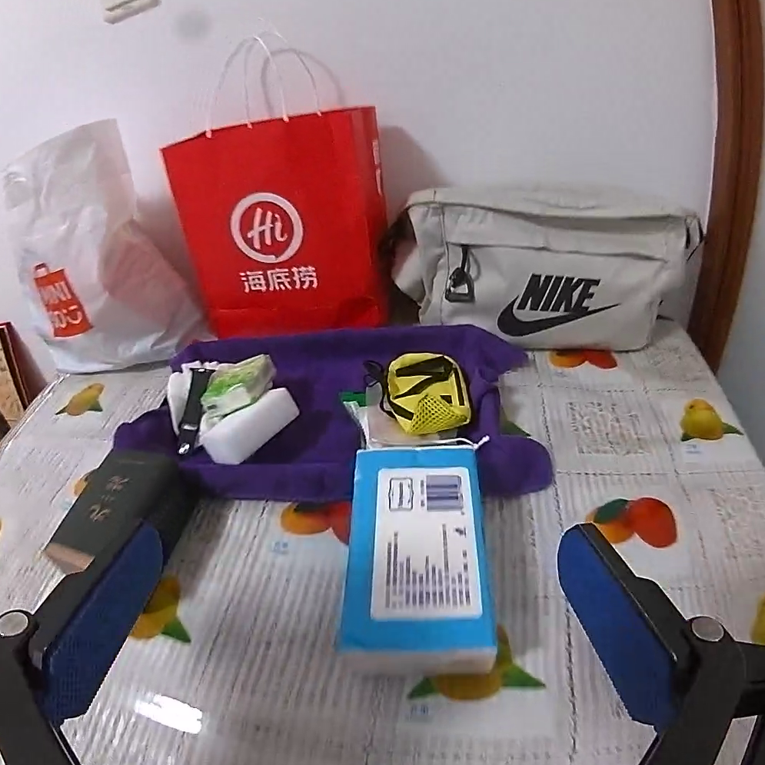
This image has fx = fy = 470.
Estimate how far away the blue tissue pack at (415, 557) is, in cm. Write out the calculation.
Physical size ≈ 8.5 cm
Edge pixels: (346, 561), (485, 555)
Apparent size = √((485 - 346)² + (561 - 555)²) = 139 px
Distance from the camera = focal length × physical size / apparent size = 470 × 8.5 / 139 = 28.7 cm
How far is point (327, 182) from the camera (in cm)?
46.1
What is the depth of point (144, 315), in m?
0.539
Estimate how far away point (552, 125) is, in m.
0.495
